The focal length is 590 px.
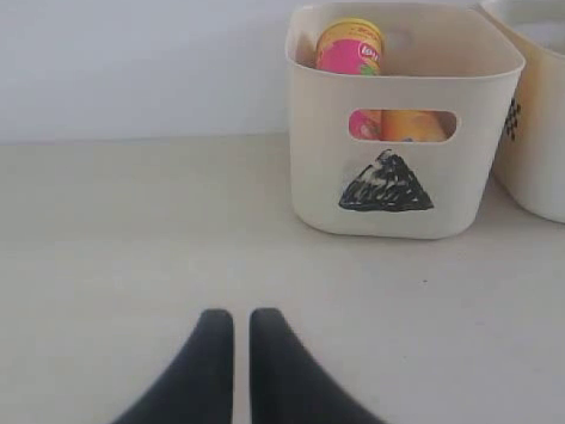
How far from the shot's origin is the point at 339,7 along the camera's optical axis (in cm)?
61.5

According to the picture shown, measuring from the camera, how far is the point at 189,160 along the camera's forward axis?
2.075ft

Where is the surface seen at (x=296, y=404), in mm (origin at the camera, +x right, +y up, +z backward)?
(2, -25, -78)

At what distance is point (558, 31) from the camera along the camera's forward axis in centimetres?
66.0

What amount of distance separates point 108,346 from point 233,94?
1.188 ft

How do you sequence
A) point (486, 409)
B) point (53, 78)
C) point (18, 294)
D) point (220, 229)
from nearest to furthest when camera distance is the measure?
point (486, 409) < point (18, 294) < point (220, 229) < point (53, 78)

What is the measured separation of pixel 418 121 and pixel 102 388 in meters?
0.331

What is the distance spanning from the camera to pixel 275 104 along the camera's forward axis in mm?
681

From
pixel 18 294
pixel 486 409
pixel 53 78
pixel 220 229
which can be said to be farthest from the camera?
pixel 53 78

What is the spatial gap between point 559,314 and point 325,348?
170mm

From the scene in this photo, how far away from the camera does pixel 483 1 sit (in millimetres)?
622

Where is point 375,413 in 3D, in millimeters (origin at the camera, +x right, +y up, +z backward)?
(54, -119, -351)

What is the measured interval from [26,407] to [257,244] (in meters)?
0.220

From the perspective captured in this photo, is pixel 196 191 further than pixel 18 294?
Yes

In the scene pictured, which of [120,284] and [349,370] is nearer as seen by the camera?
[349,370]

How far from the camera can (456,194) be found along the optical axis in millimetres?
476

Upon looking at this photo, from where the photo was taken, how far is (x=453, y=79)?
0.407 m

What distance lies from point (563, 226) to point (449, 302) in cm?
16.1

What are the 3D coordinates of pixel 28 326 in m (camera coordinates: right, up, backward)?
(-0.180, -0.081, -0.407)

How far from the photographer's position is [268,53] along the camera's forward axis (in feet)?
2.120

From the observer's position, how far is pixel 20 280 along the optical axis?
451mm

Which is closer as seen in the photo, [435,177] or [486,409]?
[486,409]

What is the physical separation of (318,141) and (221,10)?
0.240m
